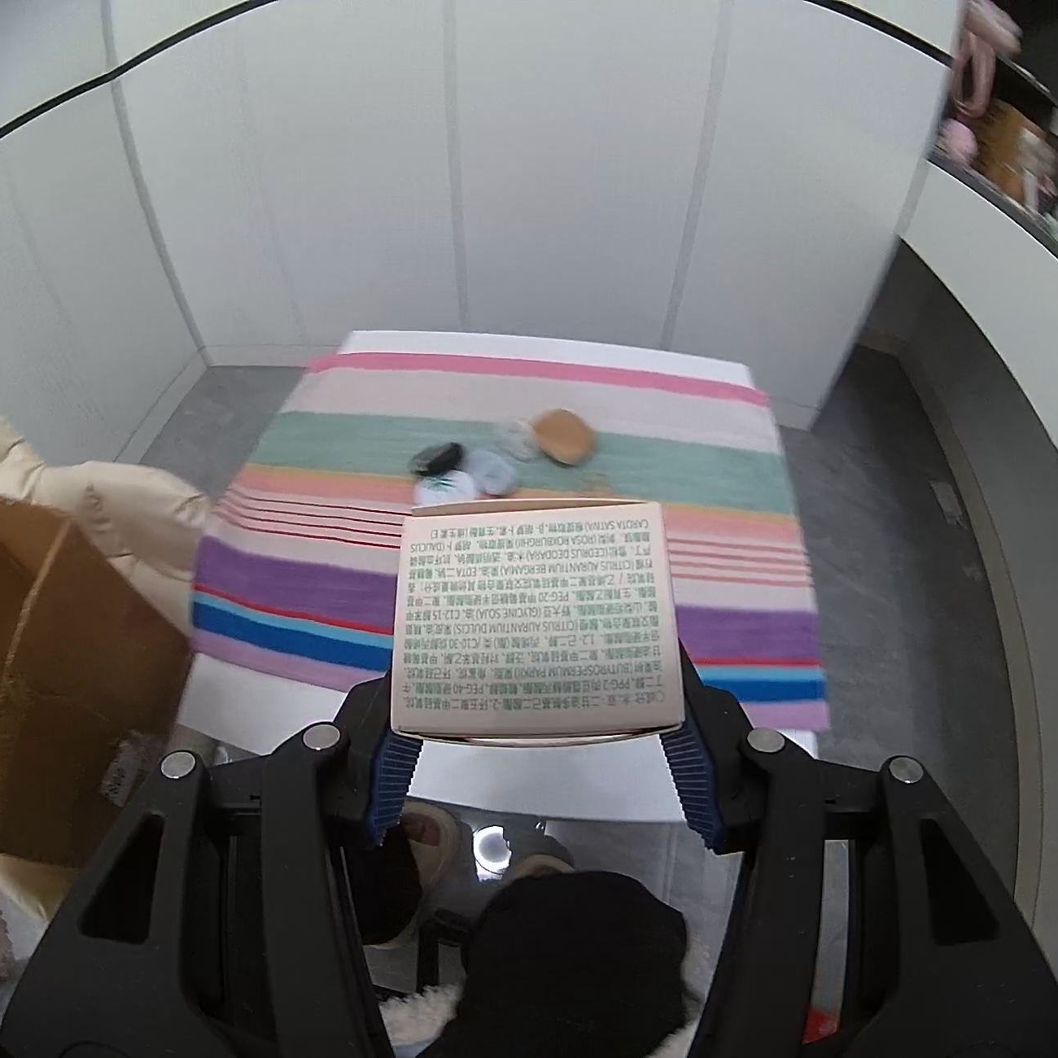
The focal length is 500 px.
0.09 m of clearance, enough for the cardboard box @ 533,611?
yep
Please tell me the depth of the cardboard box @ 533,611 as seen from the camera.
approximately 0.090 m
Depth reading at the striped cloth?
approximately 0.439 m
